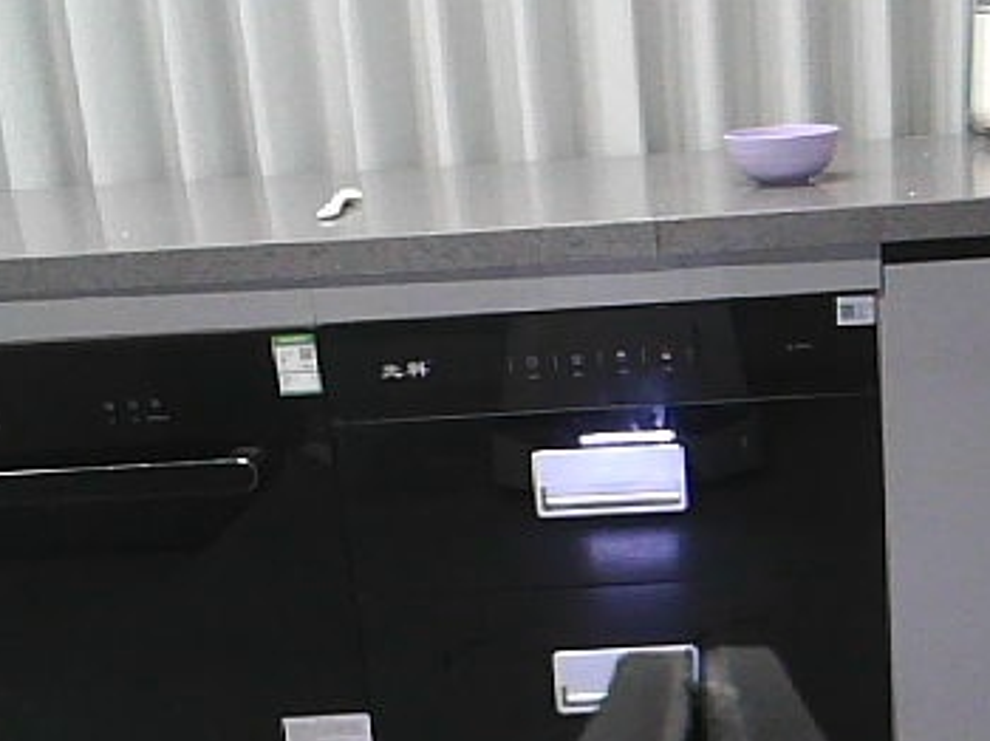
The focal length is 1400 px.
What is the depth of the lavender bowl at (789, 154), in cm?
154.4
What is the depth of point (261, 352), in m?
1.460
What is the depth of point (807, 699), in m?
1.559
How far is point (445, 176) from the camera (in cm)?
188.2
